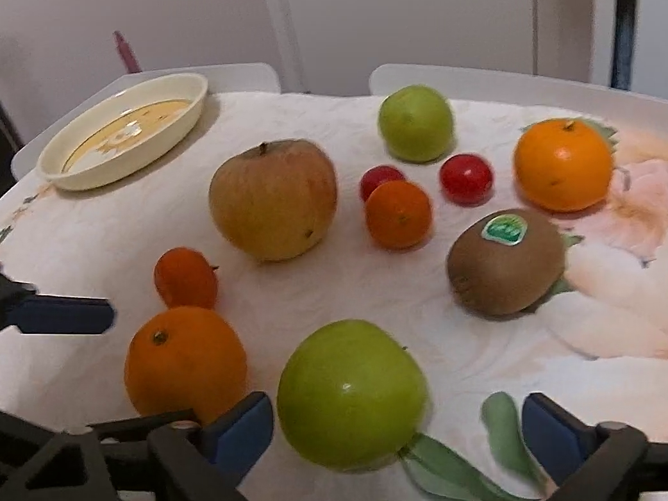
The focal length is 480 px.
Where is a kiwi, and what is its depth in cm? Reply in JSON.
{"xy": [503, 267], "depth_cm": 20.4}
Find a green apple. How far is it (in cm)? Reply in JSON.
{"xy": [350, 389], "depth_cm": 15.6}
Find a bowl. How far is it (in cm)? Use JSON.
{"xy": [122, 134], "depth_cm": 44.4}
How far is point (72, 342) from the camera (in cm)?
24.9
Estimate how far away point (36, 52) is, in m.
0.698
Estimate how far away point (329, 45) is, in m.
1.334
